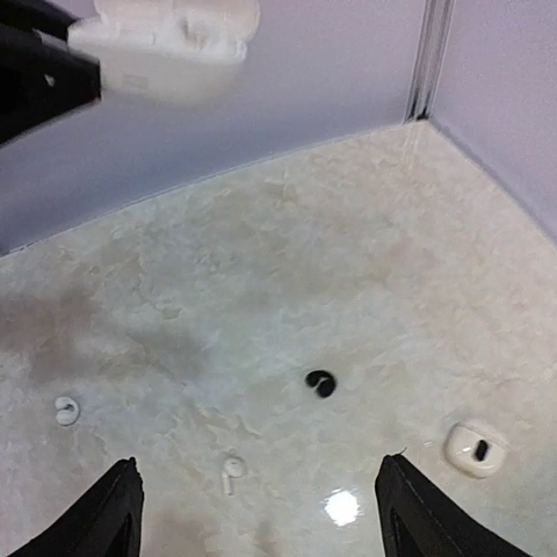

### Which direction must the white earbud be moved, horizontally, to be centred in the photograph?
right

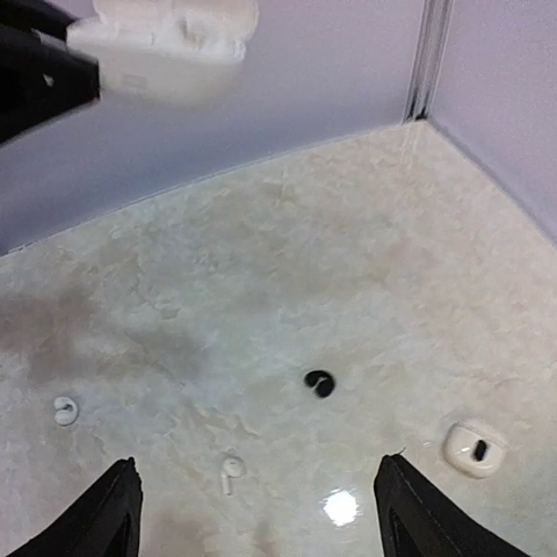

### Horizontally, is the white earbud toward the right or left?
left

